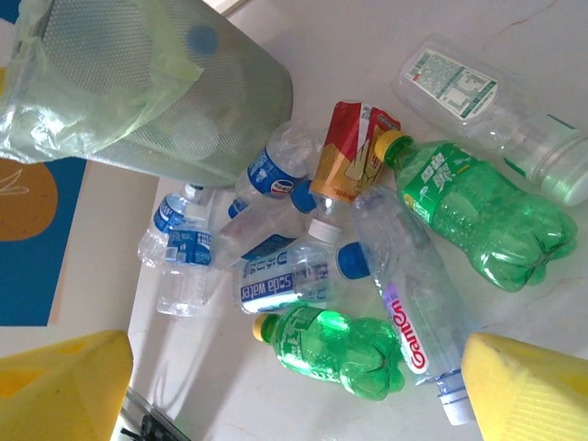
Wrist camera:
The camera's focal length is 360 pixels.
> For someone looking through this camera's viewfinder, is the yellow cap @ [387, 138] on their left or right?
Right
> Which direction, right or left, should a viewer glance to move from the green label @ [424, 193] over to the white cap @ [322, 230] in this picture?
Left
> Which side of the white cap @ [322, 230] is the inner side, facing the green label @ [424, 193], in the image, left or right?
Right
